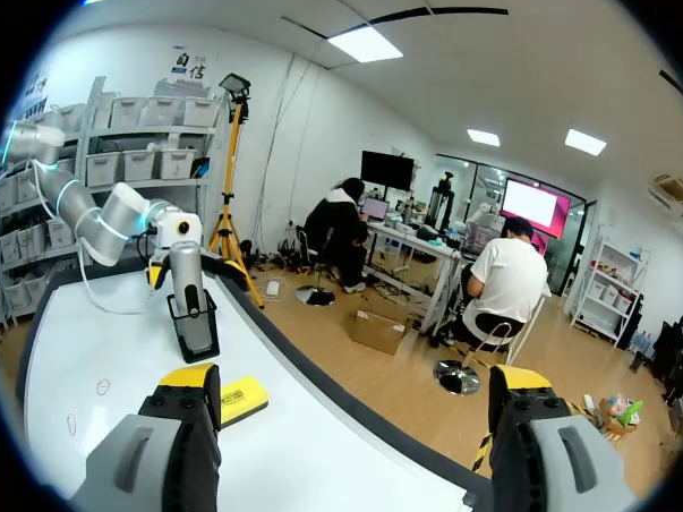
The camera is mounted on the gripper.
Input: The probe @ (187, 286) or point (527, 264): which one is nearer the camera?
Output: probe @ (187, 286)
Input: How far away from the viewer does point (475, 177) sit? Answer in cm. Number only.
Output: 482
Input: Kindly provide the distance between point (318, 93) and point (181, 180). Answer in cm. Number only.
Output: 212
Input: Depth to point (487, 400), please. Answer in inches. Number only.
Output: 46
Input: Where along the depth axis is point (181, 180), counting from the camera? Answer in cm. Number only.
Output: 147
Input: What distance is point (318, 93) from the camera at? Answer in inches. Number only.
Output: 103
